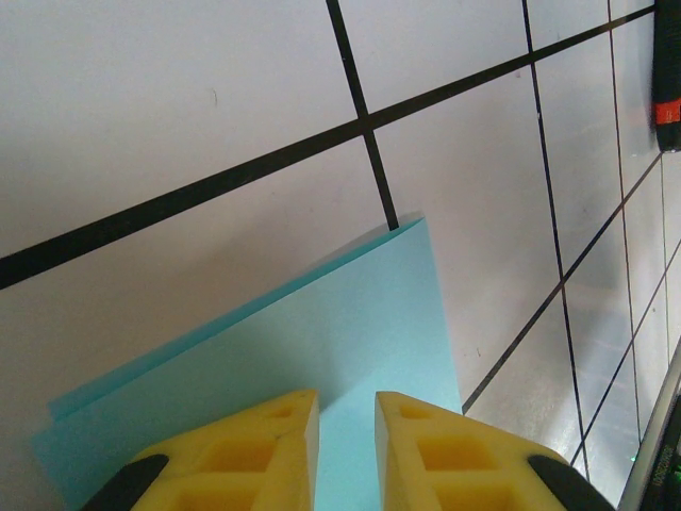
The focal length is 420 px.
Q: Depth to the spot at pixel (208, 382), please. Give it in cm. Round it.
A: 8
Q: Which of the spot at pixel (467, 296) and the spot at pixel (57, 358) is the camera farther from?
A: spot at pixel (467, 296)
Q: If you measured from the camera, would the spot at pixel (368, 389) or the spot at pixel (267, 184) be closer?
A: spot at pixel (267, 184)
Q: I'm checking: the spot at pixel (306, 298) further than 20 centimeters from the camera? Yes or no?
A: No
